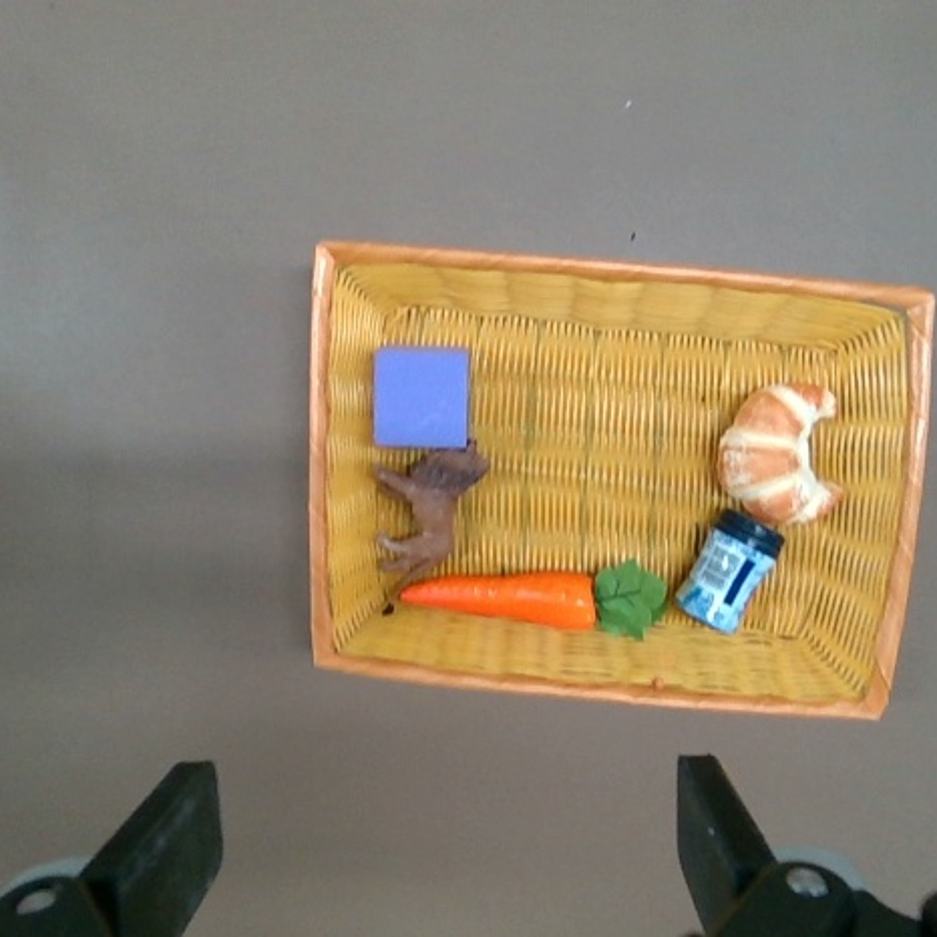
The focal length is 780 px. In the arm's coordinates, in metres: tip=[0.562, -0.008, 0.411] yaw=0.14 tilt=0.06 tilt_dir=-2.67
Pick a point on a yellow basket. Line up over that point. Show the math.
Yellow basket: at (612, 370)
Where the gripper would land: (514, 491)
Gap right in the image ~ 0.071 m
Gap up in the image ~ 0.086 m
Image right, in the arm's axes = (cos(yaw), sin(yaw)) = (cos(0.14), sin(0.14)) = (0.990, 0.140)
Image up, in the arm's axes = (-sin(yaw), cos(yaw)) = (-0.140, 0.990)
Move = gap right * image right + gap up * image up = 0.071 * (0.990, 0.140) + 0.086 * (-0.140, 0.990) = (0.058, 0.095) m
New position = tip + move = (0.562, -0.008) + (0.058, 0.095) = (0.620, 0.087) m
Length of the move = sqrt(0.058**2 + 0.095**2) = 0.111 m
Lined up to begin with (within 0.02 m)? 0.111 >= 0.02, so no
